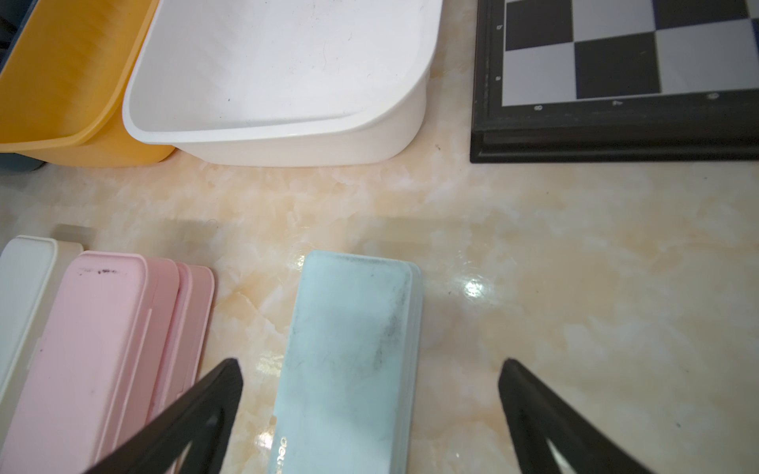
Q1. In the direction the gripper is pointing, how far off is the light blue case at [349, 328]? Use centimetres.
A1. Around 3.6 cm to go.

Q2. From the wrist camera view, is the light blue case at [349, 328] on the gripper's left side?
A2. yes

